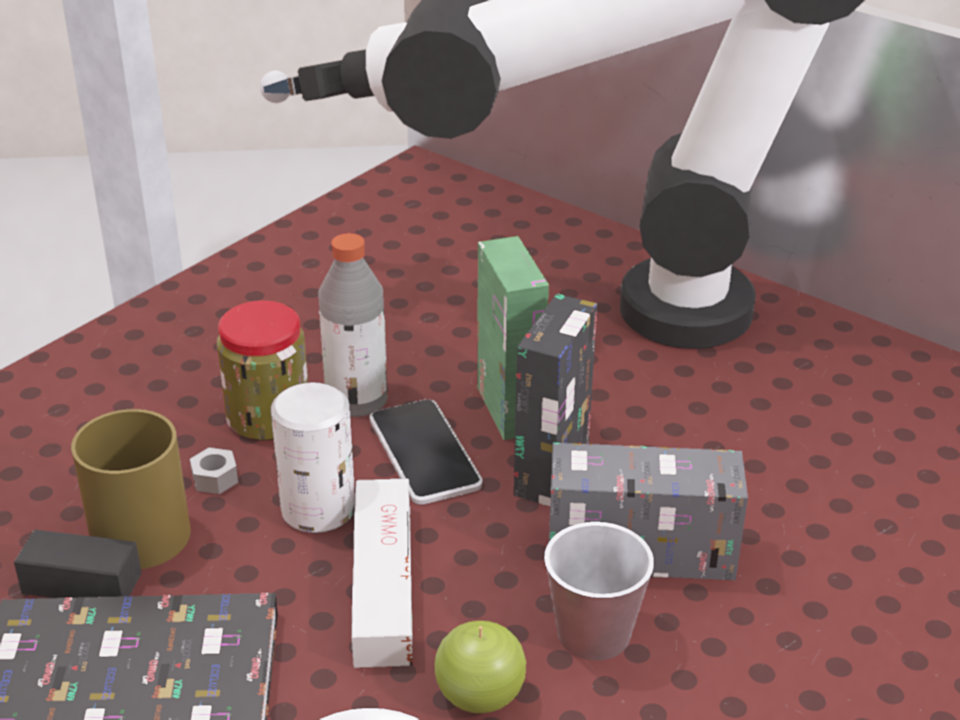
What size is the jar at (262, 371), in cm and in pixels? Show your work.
True size ≈ 13.2 cm
Edges: (257, 301), (268, 439)
Size in pixels = √((268 − 257)² + (439 − 301)²) = 138 px
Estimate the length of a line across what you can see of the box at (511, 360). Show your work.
True size ≈ 19.2 cm
Edges: (511, 438), (513, 237)
Size in pixels = √((513 − 511)² + (438 − 237)²) = 201 px
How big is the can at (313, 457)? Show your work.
True size ≈ 13.4 cm
Edges: (308, 383), (319, 532)
Size in pixels = √((319 − 308)² + (532 − 383)²) = 149 px
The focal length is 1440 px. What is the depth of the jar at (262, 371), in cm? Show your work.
Depth = focal length × true size / size in pixels = 1440 × 13.2 / 138 = 137.7 cm
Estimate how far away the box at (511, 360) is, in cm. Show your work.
Depth = focal length × true size / size in pixels = 1440 × 19.2 / 201 = 137.6 cm
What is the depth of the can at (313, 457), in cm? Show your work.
Depth = focal length × true size / size in pixels = 1440 × 13.4 / 149 = 129.5 cm
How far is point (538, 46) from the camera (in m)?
1.336
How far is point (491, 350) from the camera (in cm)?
136.7
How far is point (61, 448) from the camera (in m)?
1.366
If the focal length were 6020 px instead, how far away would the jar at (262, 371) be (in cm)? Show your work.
Depth = focal length × true size / size in pixels = 6020 × 13.2 / 138 = 575.8 cm
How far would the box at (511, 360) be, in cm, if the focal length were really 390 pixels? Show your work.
Depth = focal length × true size / size in pixels = 390 × 19.2 / 201 = 37.3 cm
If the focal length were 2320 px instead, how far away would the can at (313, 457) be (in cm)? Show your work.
Depth = focal length × true size / size in pixels = 2320 × 13.4 / 149 = 208.6 cm
